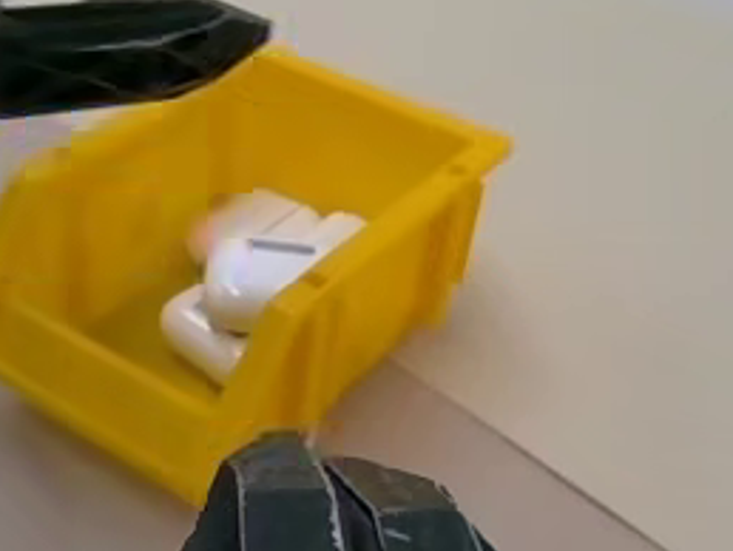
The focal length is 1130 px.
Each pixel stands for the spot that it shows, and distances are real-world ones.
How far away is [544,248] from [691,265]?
0.211 feet

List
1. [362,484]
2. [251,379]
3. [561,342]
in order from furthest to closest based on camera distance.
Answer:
[561,342], [251,379], [362,484]

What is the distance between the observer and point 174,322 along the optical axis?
388mm

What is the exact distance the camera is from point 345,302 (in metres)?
0.359

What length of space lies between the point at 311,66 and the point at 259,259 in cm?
8.2

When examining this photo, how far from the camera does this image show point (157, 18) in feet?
0.998

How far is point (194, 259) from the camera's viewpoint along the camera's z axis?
44.0 cm

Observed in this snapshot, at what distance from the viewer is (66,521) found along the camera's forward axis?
1.096 ft

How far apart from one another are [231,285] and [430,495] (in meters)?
0.312

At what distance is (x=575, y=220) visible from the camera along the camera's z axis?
522 mm

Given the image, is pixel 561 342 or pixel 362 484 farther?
pixel 561 342

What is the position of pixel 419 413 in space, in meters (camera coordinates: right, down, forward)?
(0.018, 0.049, 0.397)

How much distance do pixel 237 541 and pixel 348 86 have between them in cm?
36.5

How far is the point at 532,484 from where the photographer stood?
0.378 metres

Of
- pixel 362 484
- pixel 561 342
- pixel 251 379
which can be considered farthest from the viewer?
pixel 561 342

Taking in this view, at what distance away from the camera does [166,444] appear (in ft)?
1.068

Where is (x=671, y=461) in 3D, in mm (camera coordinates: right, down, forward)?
(105, 65, 399)

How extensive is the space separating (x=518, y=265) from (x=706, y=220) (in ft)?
0.353

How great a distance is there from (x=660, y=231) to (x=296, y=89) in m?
0.188

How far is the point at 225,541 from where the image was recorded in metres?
0.072

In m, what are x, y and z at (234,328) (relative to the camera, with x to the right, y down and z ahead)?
(-0.045, 0.018, 0.382)

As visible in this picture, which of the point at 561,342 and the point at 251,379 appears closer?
the point at 251,379
